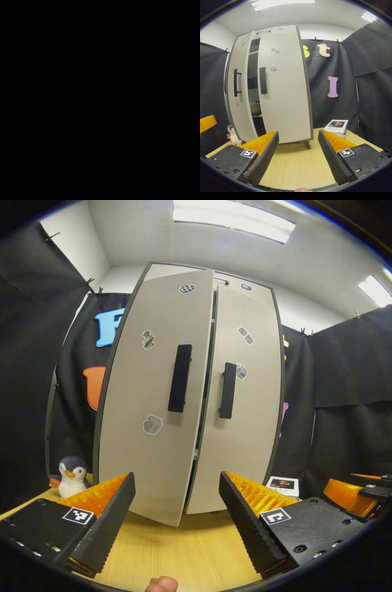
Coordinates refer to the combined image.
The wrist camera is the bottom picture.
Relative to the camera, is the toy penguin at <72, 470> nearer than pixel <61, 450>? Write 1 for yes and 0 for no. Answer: 1
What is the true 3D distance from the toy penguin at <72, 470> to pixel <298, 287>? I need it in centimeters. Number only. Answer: 254.9
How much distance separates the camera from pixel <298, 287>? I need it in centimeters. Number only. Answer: 137.0
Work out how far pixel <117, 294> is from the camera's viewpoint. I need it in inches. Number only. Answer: 42.8
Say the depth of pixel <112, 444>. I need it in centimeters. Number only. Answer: 40.0
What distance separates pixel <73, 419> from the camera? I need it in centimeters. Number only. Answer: 80.8
